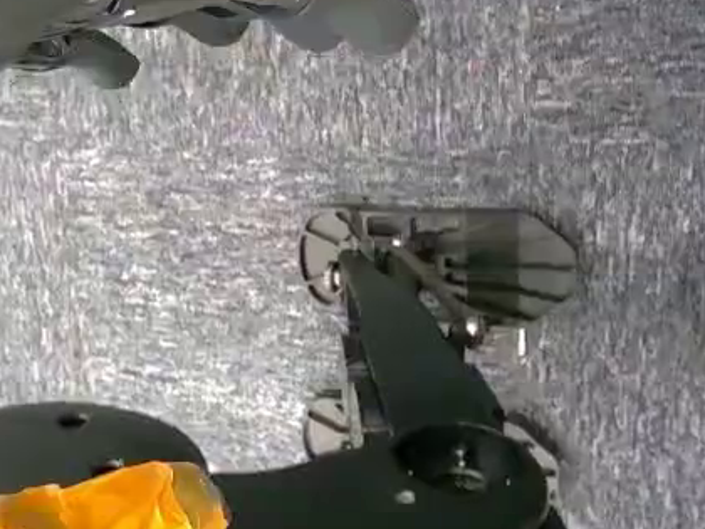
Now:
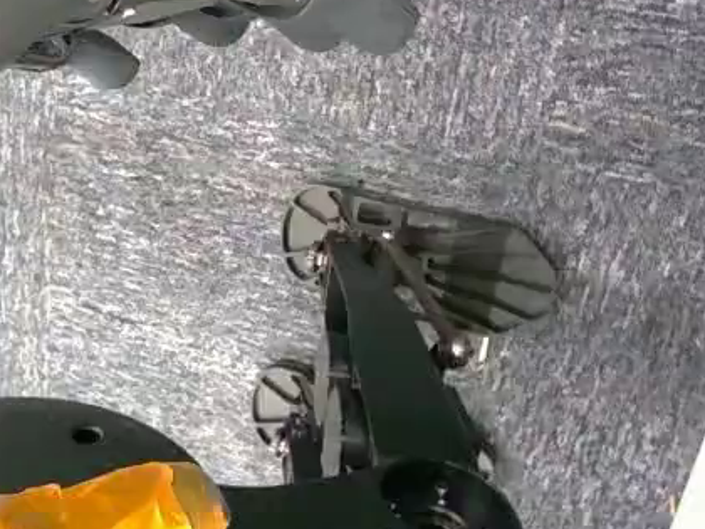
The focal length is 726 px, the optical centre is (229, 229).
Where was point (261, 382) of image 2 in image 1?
[308, 417]
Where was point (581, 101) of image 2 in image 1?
[561, 76]
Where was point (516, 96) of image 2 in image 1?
[496, 84]
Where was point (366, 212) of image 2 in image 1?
[376, 226]
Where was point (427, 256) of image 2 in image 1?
[443, 257]
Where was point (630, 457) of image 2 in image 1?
[697, 427]
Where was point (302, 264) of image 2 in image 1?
[323, 288]
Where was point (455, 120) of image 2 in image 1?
[444, 119]
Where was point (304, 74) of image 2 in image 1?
[292, 105]
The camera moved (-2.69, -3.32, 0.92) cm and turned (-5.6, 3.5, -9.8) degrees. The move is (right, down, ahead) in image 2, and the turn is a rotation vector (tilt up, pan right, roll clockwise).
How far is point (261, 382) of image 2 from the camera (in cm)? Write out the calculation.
In image 1: (308, 417)
Lens distortion: small
Corrected for the turn = (308, 417) rotated by (5.6, -3.5, 9.8) degrees = (236, 349)
Disparity in y = 349 - 382 = -33 px
Pixels from centre = 349 - 229 = 120 px
Depth = (focal length * move down - pixels from centre * move ahead) / disparity = (726 * (-3.32) - 120 * 0.92) / (-33) = (-2410.32 - 110.4) / (-33) = -2520.72 / (-33) = 76.4 cm
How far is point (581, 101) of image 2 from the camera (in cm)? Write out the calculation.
In image 1: (561, 76)
Lens distortion: small
Corrected for the turn = (561, 76) rotated by (5.6, -3.5, 9.8) degrees = (542, 61)
Disparity in y = 61 - 101 = -40 px
Pixels from centre = 61 - 229 = -168 px
Depth = (focal length * move down - pixels from centre * move ahead) / disparity = (726 * (-3.32) - (-168) * 0.92) / (-40) = (-2410.32 - (-154.56)) / (-40) = -2255.76 / (-40) = 56.4 cm
